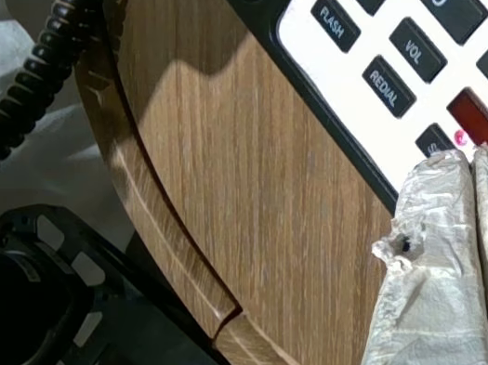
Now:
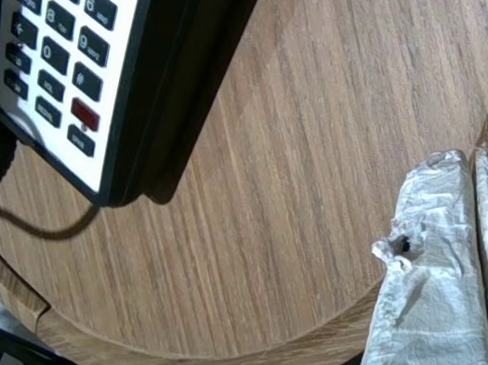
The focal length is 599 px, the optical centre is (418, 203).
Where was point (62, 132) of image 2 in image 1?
[406, 125]
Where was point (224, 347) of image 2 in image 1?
out of view
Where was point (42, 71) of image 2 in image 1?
[409, 22]
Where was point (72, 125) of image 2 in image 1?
[434, 126]
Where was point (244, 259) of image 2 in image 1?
out of view
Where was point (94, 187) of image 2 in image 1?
hidden
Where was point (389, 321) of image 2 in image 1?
on the gripper
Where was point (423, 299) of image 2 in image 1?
on the gripper
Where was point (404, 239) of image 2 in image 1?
on the gripper
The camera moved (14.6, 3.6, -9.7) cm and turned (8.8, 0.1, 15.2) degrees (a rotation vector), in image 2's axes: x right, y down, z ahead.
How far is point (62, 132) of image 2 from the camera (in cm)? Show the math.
In image 1: (406, 125)
Lens distortion: small
Without the rotation = (406, 125) rotated by (-8.8, -0.1, -15.2) degrees = (397, 222)
Disparity in x = 397 - 62 = 335 px
Pixels from centre = 397 - 418 = -21 px
Depth = (focal length * move right - pixels from centre * move ahead) / disparity = (599 * 14.6 - (-21) * (-9.7)) / 335 = (8745.4 - 203.7) / 335 = 8541.7 / 335 = 25.5 cm
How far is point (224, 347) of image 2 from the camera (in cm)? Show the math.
In image 1: out of view, so can't triangulate
Estimated depth ~ 28.3 cm
